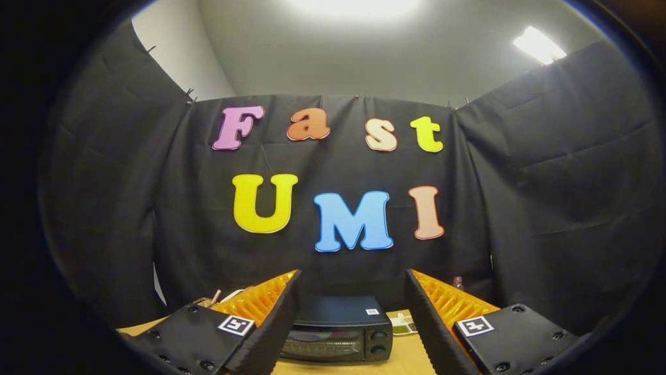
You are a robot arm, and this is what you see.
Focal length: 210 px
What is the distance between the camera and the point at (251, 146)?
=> 37.0in
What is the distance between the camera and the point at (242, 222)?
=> 32.8in
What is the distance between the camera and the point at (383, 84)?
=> 60.3in
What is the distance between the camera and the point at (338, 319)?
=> 16.3in
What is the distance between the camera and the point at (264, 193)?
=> 34.7in
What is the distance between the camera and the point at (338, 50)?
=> 51.2in
